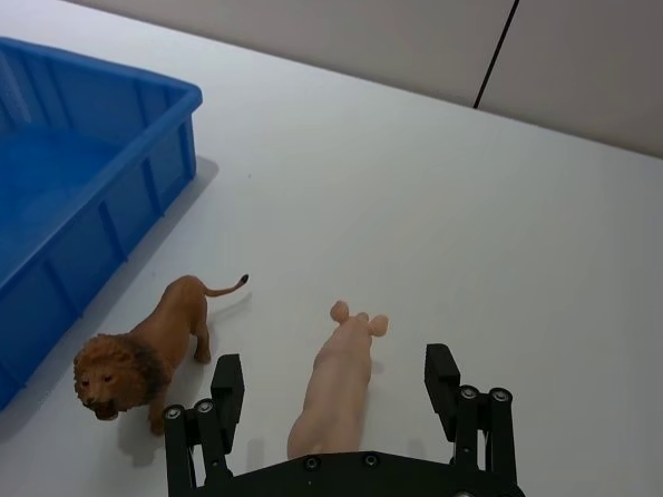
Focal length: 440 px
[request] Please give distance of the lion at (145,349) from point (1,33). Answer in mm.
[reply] Looks like 505 millimetres.
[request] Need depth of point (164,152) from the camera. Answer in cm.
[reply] Depth: 30.0 centimetres.
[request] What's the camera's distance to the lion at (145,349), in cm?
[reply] Roughly 18.5 centimetres from the viewpoint.
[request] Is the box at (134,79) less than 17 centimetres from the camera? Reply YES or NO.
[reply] NO.
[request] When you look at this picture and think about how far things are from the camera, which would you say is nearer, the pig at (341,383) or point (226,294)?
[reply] The pig at (341,383) is in front.
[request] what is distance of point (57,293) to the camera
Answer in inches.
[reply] Somewhere near 9.1 inches.
